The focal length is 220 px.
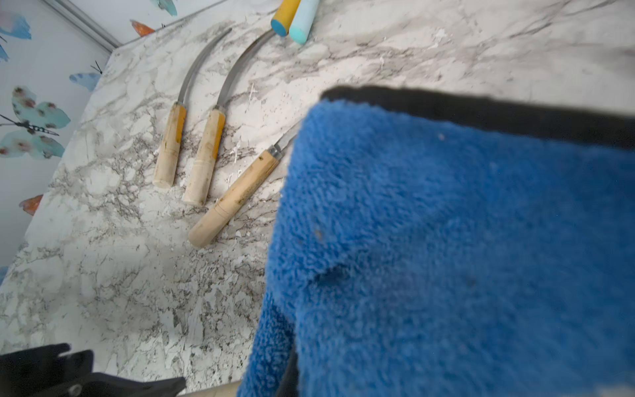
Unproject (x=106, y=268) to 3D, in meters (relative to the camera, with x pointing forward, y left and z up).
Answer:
(0.319, 0.306, -0.095)

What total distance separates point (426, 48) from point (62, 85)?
0.791m

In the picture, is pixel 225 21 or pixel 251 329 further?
pixel 225 21

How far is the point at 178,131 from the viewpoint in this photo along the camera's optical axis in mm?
335

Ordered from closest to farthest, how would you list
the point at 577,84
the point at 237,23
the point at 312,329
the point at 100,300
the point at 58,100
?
the point at 312,329 → the point at 577,84 → the point at 100,300 → the point at 237,23 → the point at 58,100

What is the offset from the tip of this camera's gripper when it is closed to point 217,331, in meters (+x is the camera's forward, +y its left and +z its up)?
(0.129, 0.103, -0.076)

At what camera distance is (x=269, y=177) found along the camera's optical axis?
0.849 feet

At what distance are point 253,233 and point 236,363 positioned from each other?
113 millimetres

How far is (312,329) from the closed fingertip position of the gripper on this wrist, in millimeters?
40

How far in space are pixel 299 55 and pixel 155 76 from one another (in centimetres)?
33.5

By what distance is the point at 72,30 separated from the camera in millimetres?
537

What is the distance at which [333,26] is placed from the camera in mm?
296

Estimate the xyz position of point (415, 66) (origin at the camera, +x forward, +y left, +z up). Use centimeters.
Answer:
(23.2, -10.0, 12.8)

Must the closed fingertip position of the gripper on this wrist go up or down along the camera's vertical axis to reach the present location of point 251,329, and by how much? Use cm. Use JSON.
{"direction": "down", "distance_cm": 6.6}

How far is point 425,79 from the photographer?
0.728 feet

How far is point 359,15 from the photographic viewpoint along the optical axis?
0.932 feet

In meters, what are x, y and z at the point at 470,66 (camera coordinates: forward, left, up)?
(0.209, -0.143, 0.115)

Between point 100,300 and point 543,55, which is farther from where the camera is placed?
point 100,300

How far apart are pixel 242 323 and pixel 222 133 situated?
231 millimetres

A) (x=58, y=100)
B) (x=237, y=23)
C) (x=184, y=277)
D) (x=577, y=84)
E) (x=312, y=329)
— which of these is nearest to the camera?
(x=312, y=329)

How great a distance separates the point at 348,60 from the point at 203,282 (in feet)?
0.968

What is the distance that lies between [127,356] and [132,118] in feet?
1.248

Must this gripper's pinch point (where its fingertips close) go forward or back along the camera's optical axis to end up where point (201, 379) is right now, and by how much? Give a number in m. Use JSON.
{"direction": "forward", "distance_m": 0.120}

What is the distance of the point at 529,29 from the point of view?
0.199m

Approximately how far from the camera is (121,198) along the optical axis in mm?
359

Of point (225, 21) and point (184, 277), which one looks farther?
point (225, 21)

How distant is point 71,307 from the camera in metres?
0.321
